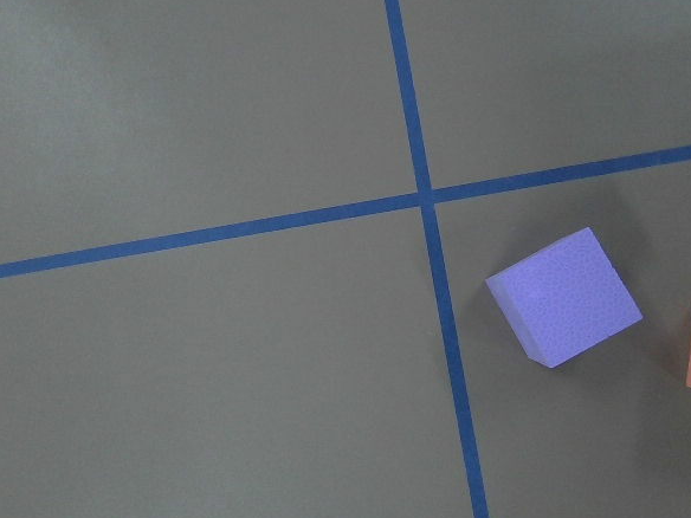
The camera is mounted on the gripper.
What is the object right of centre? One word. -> Block
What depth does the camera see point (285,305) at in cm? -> About 39.4cm.
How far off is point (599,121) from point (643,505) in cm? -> I'd say 26.3cm.
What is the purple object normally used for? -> It is normally used for stacking, building or practising picking things up.
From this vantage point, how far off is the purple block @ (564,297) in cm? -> Roughly 31.6cm from the viewpoint.
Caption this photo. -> A purple block sits on a grey surface marked with crossing blue lines.
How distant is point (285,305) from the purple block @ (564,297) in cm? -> The distance is about 18.7cm.
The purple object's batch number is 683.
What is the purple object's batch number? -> Batch number 683
